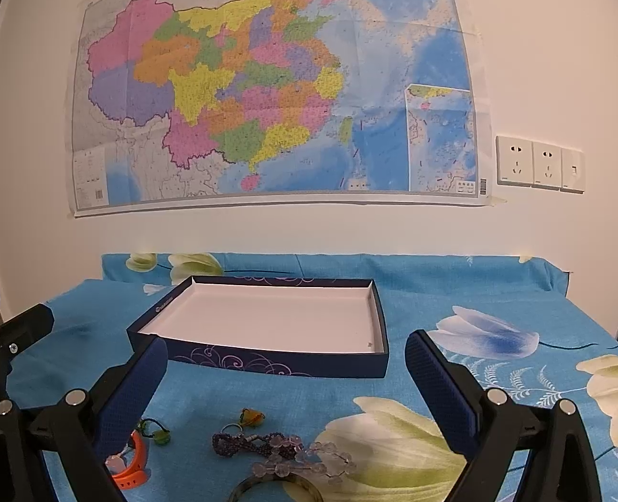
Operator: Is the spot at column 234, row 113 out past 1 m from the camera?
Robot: nope
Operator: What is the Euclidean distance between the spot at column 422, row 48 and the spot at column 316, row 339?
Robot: About 0.508 m.
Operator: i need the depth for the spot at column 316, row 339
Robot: 0.338 m or so.
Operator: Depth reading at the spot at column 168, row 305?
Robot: It's roughly 0.387 m from the lens.
